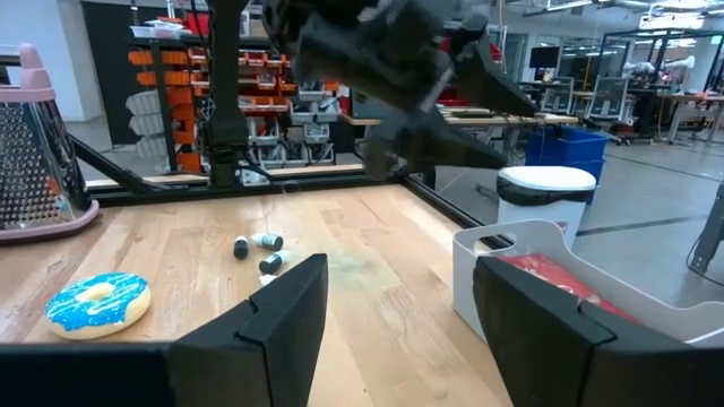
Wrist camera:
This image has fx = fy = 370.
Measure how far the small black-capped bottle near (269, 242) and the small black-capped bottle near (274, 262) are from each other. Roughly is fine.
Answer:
Roughly 65 millimetres.
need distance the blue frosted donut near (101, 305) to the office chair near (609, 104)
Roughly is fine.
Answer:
I get 5763 millimetres.
